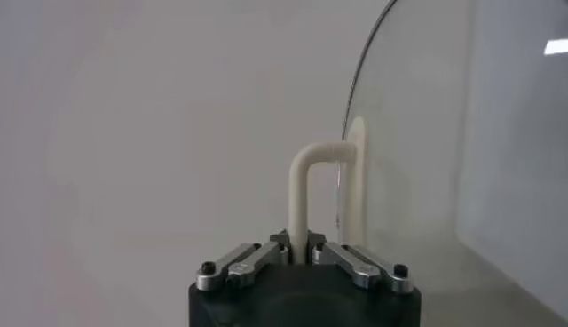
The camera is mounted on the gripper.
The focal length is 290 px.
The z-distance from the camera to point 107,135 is fifty-seven centimetres.
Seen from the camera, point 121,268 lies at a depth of sixty-one centimetres.
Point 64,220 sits sixty centimetres from the camera.
